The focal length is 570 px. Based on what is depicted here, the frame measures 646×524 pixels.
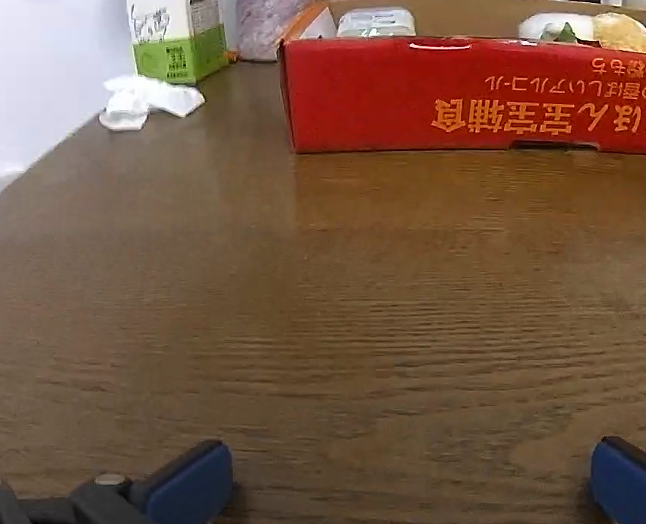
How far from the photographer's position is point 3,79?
76.3 centimetres

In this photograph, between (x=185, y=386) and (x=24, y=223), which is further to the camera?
(x=24, y=223)

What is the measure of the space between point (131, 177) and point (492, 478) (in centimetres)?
29.3

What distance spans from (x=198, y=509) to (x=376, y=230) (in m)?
0.17

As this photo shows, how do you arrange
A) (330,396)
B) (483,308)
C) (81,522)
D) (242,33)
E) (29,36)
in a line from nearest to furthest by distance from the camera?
(81,522) < (330,396) < (483,308) < (242,33) < (29,36)

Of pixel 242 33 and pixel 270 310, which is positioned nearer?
pixel 270 310

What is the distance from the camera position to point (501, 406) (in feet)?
0.54

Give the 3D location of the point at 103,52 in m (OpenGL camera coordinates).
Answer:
(-0.314, 0.293, -0.719)

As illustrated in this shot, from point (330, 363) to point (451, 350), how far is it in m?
0.04

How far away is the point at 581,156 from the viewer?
1.039ft

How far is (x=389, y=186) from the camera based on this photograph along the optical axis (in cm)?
29.7

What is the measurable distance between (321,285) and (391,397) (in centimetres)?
6.7

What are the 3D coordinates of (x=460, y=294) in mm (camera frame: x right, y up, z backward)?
(53, -12, -215)

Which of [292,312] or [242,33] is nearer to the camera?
[292,312]

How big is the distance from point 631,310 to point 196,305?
0.17m

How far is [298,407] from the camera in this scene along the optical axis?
0.577 feet

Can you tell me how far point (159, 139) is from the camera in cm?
40.5

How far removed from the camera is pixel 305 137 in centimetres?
33.5

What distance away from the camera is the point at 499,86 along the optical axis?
0.30 metres

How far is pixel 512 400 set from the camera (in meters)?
0.17

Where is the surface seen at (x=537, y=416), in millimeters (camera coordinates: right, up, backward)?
(65, -47, -160)

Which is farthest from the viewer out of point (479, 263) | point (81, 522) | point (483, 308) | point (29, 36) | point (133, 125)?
point (29, 36)

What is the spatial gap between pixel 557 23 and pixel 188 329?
15.61 inches
